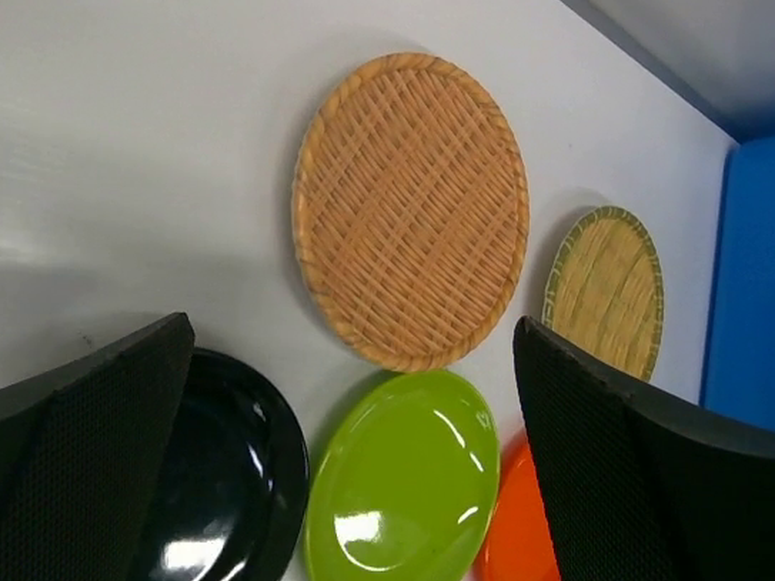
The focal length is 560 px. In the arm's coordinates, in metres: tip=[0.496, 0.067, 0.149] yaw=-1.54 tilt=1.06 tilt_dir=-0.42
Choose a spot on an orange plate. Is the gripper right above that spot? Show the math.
Orange plate: at (518, 570)
Where the gripper would land: (181, 303)
Gap right in the image: about 0.249 m
Gap up in the image: about -0.201 m
Image right, in the arm's axes = (cos(yaw), sin(yaw)) = (cos(-1.54), sin(-1.54)) = (0.031, -1.000)
Image up, in the arm's axes = (-sin(yaw), cos(yaw)) = (1.000, 0.031)
Move = gap right * image right + gap up * image up = 0.249 * (0.031, -1.000) + (-0.201) * (1.000, 0.031) = (-0.193, -0.255) m
Goal = tip + move = (0.496, 0.067) + (-0.193, -0.255) = (0.303, -0.188) m
Distance to move = sqrt((-0.193)^2 + (-0.255)^2) = 0.320 m
Lined up (within 0.02 m)? 0.320 >= 0.02, so no
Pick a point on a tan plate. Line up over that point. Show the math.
Tan plate: at (410, 200)
Where the gripper would land: (181, 303)
Gap right in the image: about 0.128 m
Gap up in the image: about 0.056 m
Image right, in the arm's axes = (cos(yaw), sin(yaw)) = (cos(-1.54), sin(-1.54)) = (0.031, -1.000)
Image up, in the arm's axes = (-sin(yaw), cos(yaw)) = (1.000, 0.031)
Move = gap right * image right + gap up * image up = 0.128 * (0.031, -1.000) + 0.056 * (1.000, 0.031) = (0.060, -0.126) m
Goal = tip + move = (0.496, 0.067) + (0.060, -0.126) = (0.556, -0.059) m
Distance to move = sqrt(0.060^2 + (-0.126)^2) = 0.140 m
Lined up before the move (within 0.02 m)? 0.140 >= 0.02, so no
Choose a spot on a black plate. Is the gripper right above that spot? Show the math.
Black plate: at (226, 514)
Where the gripper would land: (181, 303)
Gap right in the image: about 0.022 m
Gap up in the image: about -0.100 m
Image right, in the arm's axes = (cos(yaw), sin(yaw)) = (cos(-1.54), sin(-1.54)) = (0.031, -1.000)
Image up, in the arm's axes = (-sin(yaw), cos(yaw)) = (1.000, 0.031)
Move = gap right * image right + gap up * image up = 0.022 * (0.031, -1.000) + (-0.100) * (1.000, 0.031) = (-0.099, -0.025) m
Goal = tip + move = (0.496, 0.067) + (-0.099, -0.025) = (0.397, 0.042) m
Distance to move = sqrt((-0.099)^2 + (-0.025)^2) = 0.102 m
Lined up (within 0.02 m)? 0.102 >= 0.02, so no
